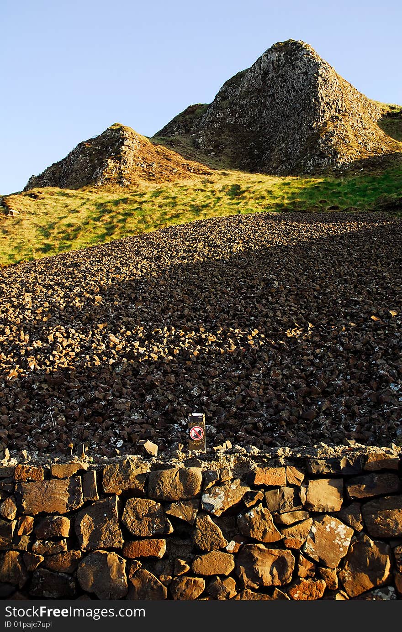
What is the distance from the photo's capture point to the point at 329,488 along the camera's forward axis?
5238 mm

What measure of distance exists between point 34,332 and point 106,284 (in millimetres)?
4953

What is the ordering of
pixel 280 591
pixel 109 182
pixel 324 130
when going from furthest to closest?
pixel 324 130, pixel 109 182, pixel 280 591

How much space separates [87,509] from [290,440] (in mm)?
4045

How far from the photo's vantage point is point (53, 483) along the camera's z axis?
5441 mm

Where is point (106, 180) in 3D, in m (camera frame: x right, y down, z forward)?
(-10.08, -14.49, 41.88)

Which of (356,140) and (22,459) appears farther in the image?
(356,140)

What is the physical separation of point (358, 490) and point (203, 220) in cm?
2567

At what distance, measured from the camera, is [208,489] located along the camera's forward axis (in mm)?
5246

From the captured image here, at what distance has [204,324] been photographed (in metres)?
13.6

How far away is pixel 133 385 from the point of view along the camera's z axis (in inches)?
403

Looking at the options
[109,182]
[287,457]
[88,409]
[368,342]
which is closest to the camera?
[287,457]

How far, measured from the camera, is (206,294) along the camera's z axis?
1619cm

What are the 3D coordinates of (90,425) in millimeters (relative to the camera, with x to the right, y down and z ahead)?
(-2472, 2456, 8781)

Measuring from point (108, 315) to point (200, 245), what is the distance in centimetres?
989

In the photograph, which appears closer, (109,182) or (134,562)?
(134,562)

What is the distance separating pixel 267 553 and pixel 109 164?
4536 cm

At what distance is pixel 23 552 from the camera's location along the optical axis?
16.6ft

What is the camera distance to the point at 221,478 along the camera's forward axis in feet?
17.5

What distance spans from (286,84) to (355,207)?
126 ft

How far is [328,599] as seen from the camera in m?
4.63

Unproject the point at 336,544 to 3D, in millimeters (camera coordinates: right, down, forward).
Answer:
(1686, 2843, 4879)

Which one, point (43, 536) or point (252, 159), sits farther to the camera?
point (252, 159)
